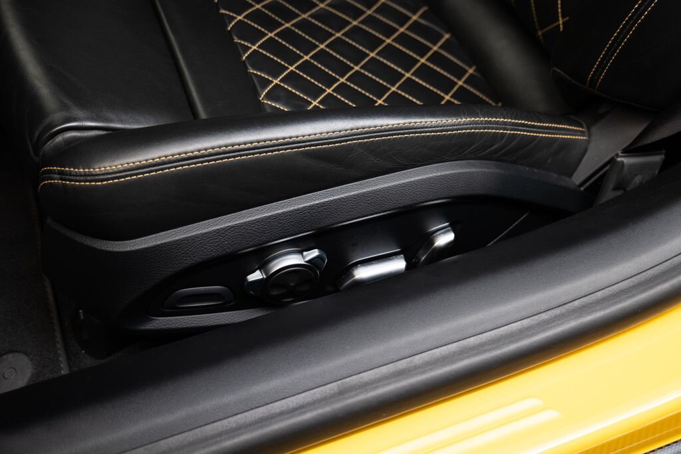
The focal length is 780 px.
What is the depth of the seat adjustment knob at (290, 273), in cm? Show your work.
Edges: (245, 279), (326, 264)
Real size ~ 7.3 cm
Apparent size = sqrt((326 - 245)**2 + (279 - 264)**2) = 82 px
Distance = focal length * real size / apparent size = 780 * 7.3 / 82 = 69.4 cm
